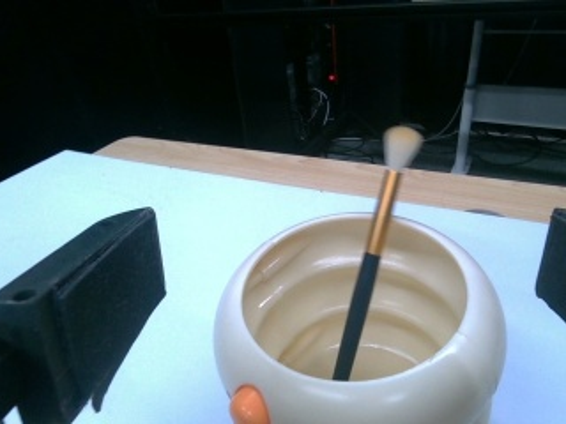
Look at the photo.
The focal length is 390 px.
Input: Compared to the surface at (x=7, y=133), how much farther from the lens is the surface at (x=92, y=89)? Tell me briefly.
Output: Just about 196 mm.
Input: Compared to the surface at (x=520, y=274), how much farther from the lens is the surface at (x=80, y=43)? Tell me briefly.
Output: Just about 962 mm.
Input: Compared to the surface at (x=184, y=165), how much farther from the lens is the surface at (x=527, y=60)? Tell me briefly.
Output: Just about 776 mm.
Input: camera to the surface at (x=481, y=317) distance pls
Tell me briefly.
Output: 113 mm or so.
